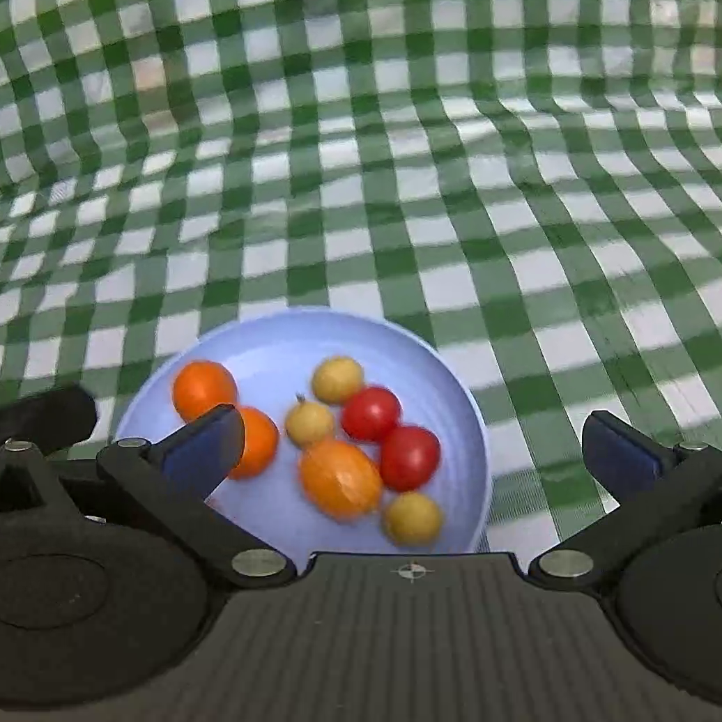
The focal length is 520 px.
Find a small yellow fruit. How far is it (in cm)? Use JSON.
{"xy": [339, 377], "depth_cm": 27.1}
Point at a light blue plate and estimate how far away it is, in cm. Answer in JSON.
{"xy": [272, 355], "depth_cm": 30.2}
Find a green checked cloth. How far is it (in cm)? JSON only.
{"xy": [540, 97], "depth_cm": 50.6}
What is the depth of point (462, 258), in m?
0.351
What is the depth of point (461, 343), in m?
0.312
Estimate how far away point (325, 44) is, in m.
0.460
